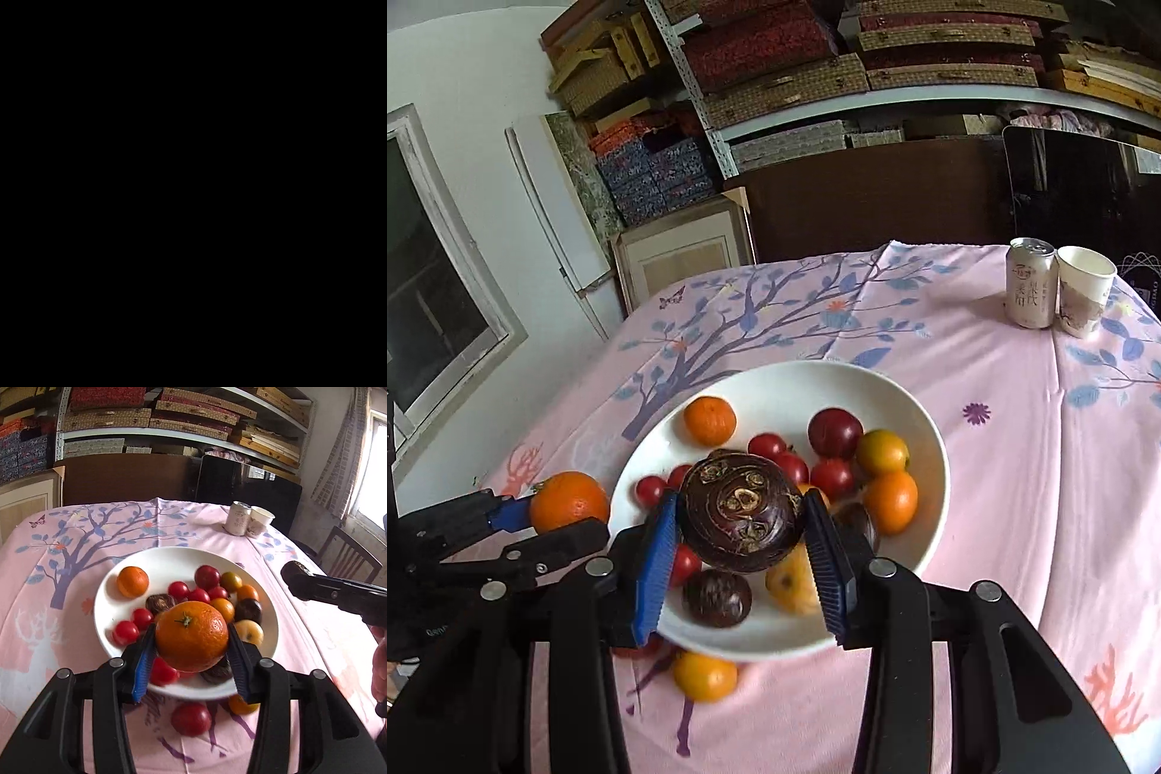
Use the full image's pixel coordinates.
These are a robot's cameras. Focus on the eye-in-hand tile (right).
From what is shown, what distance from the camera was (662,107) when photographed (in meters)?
1.263

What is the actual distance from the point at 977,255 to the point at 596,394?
60.8 cm

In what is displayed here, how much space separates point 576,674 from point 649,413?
39.3 centimetres

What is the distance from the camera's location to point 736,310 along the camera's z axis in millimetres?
553

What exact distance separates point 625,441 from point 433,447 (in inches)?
40.68

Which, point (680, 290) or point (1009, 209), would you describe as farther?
point (1009, 209)

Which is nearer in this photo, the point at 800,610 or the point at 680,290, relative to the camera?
the point at 800,610

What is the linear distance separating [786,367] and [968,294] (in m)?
0.271

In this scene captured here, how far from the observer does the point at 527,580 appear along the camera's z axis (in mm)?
112

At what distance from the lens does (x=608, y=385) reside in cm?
48.9

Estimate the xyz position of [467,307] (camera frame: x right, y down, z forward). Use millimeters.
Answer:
(-1153, -326, 1009)

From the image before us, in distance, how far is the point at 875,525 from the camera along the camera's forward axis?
7.65 inches

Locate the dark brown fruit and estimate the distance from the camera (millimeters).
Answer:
(741, 513), 104 millimeters

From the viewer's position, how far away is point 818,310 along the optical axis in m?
0.484

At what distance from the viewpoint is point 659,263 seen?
1.356m

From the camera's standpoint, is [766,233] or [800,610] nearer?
[800,610]

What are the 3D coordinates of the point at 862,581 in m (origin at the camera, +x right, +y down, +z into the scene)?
(0.021, 0.043, 0.073)

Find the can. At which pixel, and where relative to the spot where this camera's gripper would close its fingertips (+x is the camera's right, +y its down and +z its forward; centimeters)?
(1031, 283), offset (28.3, -15.5, 17.8)

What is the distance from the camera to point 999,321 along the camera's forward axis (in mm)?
362
